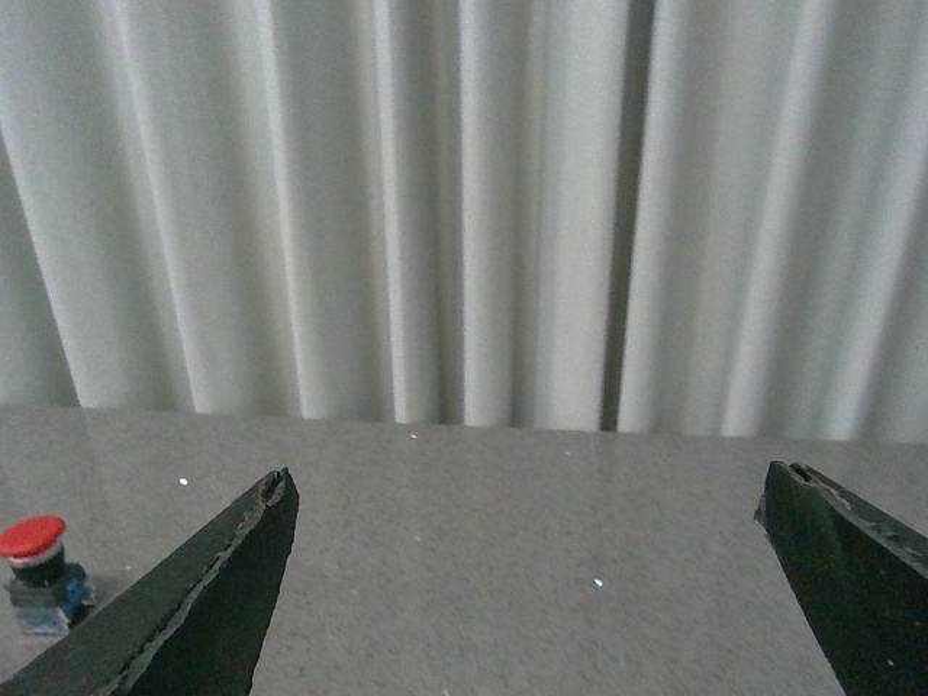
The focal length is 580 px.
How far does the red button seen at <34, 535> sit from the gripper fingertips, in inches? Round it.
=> 16
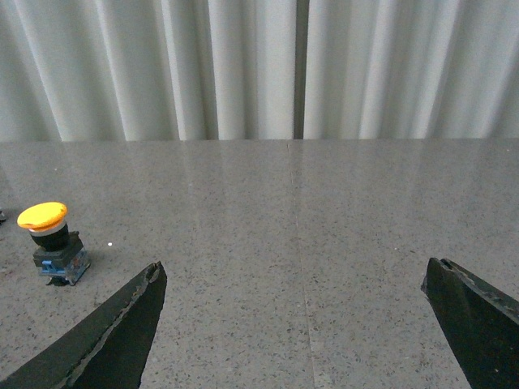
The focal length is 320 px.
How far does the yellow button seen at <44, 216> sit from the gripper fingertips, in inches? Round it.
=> 11
